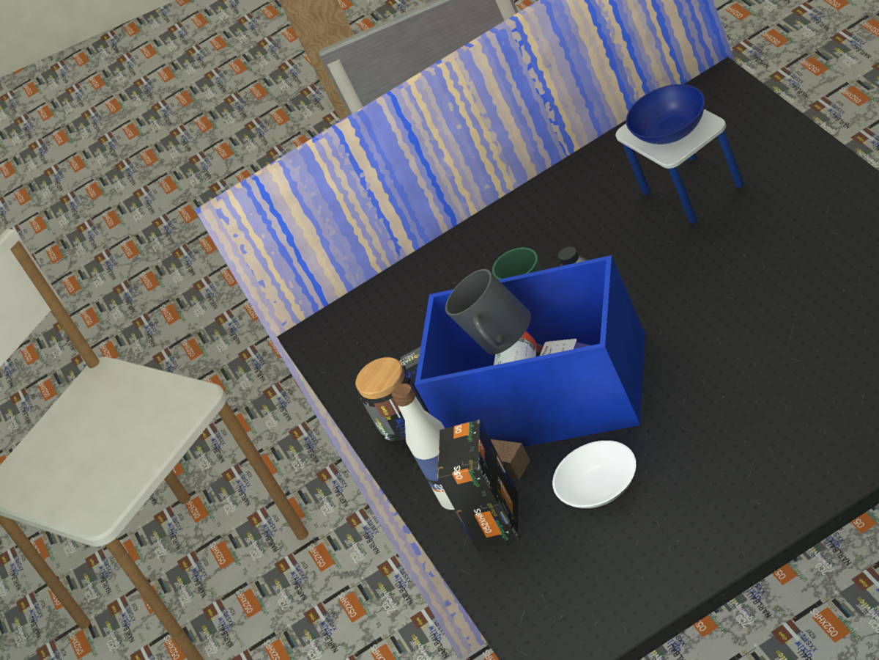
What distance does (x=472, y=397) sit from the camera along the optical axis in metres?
3.149

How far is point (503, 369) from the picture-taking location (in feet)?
10.175

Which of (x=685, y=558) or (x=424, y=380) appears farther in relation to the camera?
(x=424, y=380)

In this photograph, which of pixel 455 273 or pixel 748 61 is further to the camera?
pixel 748 61

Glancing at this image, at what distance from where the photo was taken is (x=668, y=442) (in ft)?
10.183

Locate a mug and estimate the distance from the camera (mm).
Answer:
(488, 312), 3154 mm

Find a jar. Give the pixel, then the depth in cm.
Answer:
(380, 397), 326.3 cm

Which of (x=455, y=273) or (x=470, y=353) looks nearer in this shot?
(x=470, y=353)

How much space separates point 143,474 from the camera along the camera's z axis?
4267 mm

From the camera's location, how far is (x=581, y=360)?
3072mm

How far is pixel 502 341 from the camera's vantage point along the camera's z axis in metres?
3.163

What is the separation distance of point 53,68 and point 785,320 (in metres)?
3.958

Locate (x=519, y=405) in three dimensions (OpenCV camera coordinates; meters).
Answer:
(0.121, 0.113, 3.150)

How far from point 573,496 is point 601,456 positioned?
77 millimetres

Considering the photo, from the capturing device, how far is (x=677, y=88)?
343.6 centimetres

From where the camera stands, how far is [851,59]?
5152 mm

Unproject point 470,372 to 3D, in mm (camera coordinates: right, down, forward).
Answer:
(46, 64, 3116)

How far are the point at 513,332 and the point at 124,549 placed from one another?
1.363 m

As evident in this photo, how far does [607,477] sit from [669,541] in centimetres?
17.2
